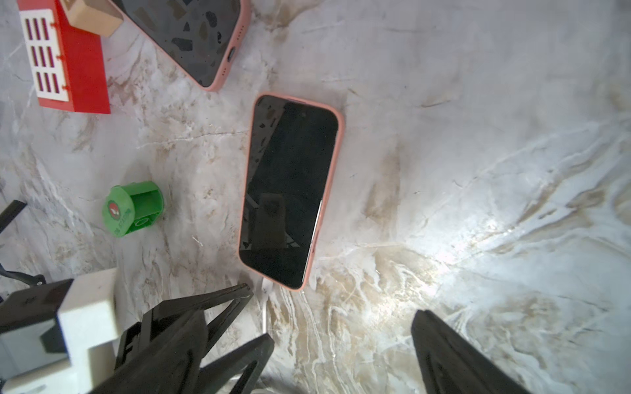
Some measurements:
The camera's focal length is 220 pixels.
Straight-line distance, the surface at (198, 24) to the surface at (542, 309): 30.8 cm.
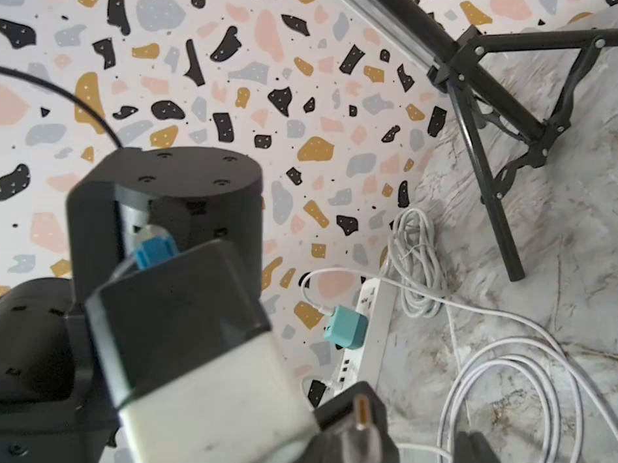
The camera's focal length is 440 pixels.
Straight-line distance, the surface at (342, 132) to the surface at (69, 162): 38.6 cm.
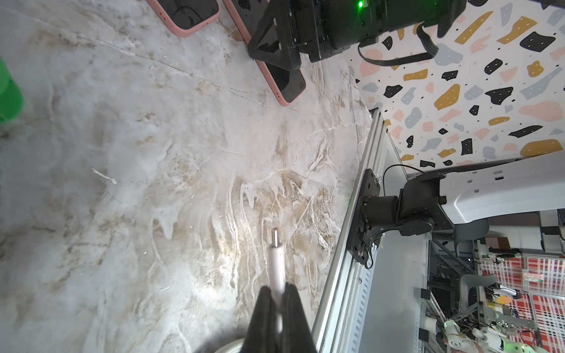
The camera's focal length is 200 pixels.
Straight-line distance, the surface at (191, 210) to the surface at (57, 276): 9.3 cm.
